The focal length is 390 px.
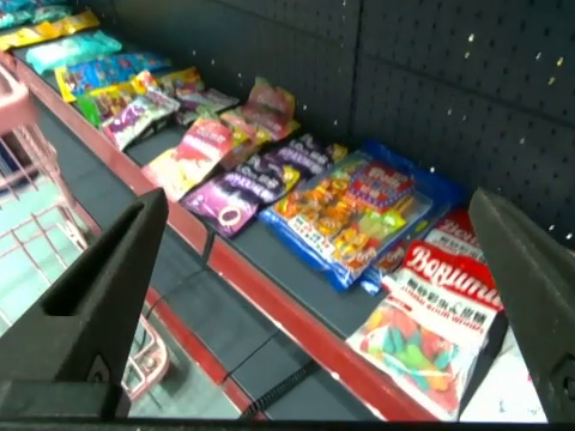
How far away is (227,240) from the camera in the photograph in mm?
536

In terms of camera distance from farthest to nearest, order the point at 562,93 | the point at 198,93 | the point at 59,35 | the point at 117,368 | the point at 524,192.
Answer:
the point at 59,35
the point at 198,93
the point at 524,192
the point at 562,93
the point at 117,368

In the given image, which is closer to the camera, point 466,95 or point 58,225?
point 466,95

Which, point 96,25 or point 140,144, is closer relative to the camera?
point 140,144

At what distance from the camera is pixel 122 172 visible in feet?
2.298

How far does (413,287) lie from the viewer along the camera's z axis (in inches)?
16.80

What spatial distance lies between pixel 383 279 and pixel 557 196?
232mm

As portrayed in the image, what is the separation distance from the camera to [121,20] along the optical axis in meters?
1.070

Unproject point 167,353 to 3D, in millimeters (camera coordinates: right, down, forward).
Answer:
(-256, 296, 843)

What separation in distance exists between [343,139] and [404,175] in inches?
6.20

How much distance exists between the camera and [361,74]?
1.922 feet

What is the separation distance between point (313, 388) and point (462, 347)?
1.534ft

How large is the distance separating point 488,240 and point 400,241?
0.383m

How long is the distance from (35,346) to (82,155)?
1.459m

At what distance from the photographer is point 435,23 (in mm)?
468

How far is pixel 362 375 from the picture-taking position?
0.414 meters

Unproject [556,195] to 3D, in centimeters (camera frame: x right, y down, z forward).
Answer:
(32.3, -2.4, 47.3)

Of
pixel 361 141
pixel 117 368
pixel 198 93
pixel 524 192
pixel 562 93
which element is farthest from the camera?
pixel 198 93

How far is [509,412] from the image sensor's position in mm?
363

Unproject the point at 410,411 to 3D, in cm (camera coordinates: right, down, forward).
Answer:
(12.1, 19.3, 38.8)

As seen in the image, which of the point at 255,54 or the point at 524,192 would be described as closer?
the point at 524,192

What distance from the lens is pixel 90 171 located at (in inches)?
50.90

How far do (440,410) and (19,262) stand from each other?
1.221 meters
